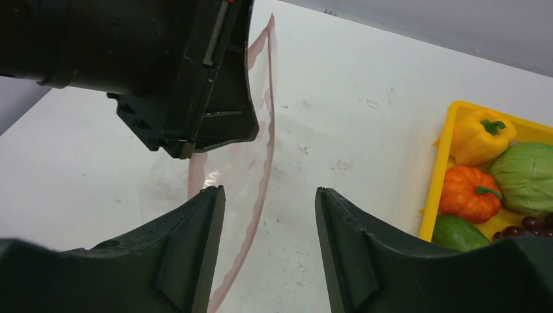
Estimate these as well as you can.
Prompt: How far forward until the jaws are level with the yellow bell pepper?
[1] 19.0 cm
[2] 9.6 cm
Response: [1] 19.0 cm

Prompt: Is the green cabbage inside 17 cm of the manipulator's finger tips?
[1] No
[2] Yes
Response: [1] No

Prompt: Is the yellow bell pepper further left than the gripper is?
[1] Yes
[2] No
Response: [2] No

